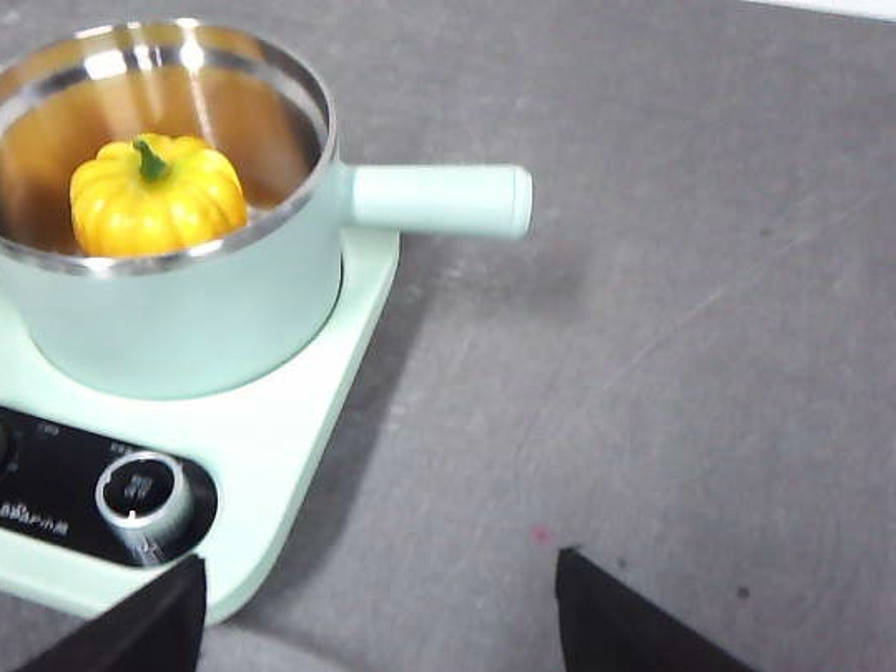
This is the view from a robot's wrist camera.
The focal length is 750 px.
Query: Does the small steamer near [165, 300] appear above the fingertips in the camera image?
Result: Yes.
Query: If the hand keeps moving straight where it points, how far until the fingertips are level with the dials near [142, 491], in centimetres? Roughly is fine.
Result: Around 15 centimetres.
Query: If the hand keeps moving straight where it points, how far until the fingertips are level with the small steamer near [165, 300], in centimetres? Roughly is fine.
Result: Around 17 centimetres.
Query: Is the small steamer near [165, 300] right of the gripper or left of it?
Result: Left.
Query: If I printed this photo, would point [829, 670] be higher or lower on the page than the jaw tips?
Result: Lower.
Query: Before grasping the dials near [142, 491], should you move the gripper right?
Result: No.
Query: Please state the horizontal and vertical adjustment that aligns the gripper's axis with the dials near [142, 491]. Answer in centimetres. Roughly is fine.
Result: 9 centimetres to the left, 6 centimetres down.
